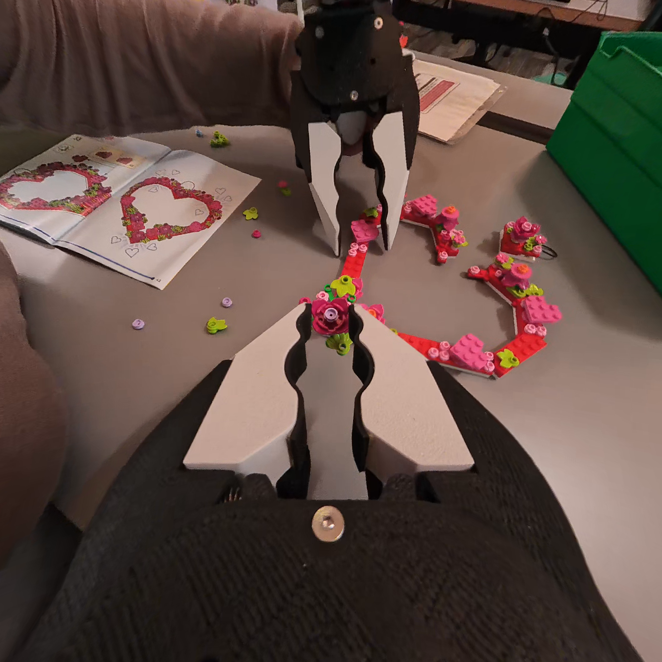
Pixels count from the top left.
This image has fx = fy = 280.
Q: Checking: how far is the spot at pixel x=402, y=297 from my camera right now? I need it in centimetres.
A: About 24.2 cm from the camera.
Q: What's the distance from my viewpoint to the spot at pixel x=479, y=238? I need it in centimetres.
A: I'd estimate 27.9 cm.
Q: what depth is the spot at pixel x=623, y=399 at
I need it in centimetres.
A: I'd say 20.3 cm.
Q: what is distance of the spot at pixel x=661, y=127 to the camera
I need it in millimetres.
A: Maybe 235 mm.
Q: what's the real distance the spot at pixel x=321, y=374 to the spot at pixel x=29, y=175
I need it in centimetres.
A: Roughly 38.5 cm.
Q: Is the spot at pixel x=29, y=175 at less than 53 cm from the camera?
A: Yes
